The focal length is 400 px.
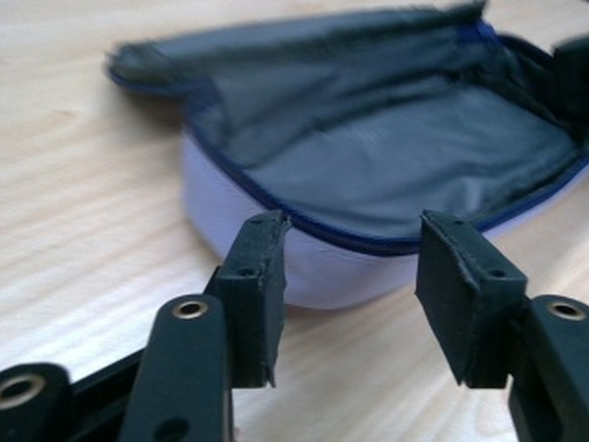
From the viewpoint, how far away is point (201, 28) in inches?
11.31

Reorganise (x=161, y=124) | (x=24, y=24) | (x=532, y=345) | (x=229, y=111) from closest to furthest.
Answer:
(x=532, y=345) < (x=229, y=111) < (x=161, y=124) < (x=24, y=24)

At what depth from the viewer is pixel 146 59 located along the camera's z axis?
7.47 inches

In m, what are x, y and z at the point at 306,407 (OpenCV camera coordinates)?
(0.004, 0.060, 0.128)

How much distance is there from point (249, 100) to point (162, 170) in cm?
5.3

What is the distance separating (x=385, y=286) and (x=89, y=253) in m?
0.11

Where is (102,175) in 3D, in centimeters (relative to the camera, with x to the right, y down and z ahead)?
(-8.7, -2.0, 18.5)

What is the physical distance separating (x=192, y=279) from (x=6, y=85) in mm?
165

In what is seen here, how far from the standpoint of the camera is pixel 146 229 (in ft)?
0.55

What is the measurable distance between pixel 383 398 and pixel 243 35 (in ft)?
0.58

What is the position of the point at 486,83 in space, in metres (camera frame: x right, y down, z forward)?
(0.123, -0.088, 0.249)

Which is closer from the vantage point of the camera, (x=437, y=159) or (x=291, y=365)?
(x=291, y=365)

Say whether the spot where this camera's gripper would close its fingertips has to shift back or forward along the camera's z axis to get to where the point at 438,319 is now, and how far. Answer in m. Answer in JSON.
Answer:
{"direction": "back", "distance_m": 0.026}

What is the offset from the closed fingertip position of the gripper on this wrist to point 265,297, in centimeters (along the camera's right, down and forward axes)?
(-2.0, 0.7, -3.7)

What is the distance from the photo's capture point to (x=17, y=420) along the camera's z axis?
52 millimetres

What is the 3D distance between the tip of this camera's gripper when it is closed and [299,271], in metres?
0.02

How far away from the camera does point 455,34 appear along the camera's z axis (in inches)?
9.15

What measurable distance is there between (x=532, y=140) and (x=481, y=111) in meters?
0.04

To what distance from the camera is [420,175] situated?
0.20 metres

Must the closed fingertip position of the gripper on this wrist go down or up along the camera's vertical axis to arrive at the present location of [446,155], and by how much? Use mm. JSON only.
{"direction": "up", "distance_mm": 42}

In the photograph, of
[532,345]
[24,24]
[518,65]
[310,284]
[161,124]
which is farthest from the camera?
[24,24]

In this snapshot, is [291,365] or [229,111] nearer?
[291,365]

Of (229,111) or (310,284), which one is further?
(229,111)

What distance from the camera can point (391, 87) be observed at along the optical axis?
233 millimetres

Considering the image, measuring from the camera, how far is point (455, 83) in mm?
249

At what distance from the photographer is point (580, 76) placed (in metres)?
0.21

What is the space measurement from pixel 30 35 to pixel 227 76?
158mm
